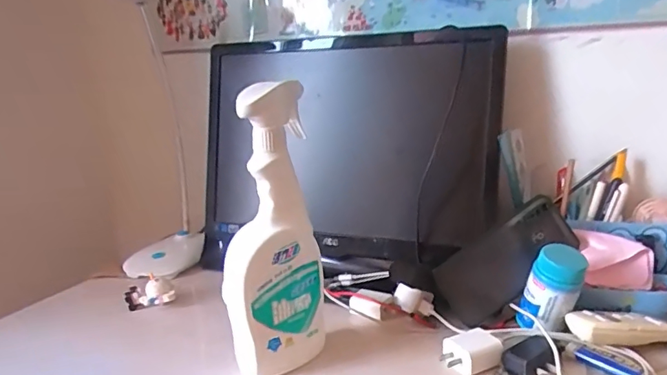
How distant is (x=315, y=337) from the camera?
0.508 m

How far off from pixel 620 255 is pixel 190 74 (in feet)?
2.161

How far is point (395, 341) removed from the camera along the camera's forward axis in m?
0.543

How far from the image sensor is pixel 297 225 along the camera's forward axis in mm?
472

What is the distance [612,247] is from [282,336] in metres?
0.376

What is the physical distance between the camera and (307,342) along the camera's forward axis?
0.499 m

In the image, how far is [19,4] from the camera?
0.637 m

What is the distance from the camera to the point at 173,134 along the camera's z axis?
90.2 centimetres

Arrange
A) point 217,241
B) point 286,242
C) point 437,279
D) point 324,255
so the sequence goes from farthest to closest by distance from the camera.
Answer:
point 217,241
point 324,255
point 437,279
point 286,242

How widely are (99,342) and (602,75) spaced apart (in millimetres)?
682

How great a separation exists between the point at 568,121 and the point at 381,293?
319 millimetres

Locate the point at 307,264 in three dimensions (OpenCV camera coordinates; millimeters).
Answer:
(-25, 76, 493)

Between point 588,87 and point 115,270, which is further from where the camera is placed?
point 115,270

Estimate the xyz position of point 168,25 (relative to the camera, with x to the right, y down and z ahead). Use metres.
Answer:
(-0.252, -0.247, 0.788)

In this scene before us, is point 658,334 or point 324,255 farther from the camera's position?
point 324,255

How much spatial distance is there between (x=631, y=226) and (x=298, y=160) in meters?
0.441

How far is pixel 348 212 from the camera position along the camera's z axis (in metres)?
0.727

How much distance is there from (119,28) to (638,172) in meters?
0.712

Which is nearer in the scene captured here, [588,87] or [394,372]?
[394,372]

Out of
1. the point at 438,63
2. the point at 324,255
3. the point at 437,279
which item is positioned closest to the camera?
the point at 437,279

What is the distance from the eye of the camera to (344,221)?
72.8 centimetres

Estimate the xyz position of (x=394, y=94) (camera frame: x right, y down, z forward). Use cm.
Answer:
(8.1, -12.3, 66.1)

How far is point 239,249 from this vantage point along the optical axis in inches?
18.69
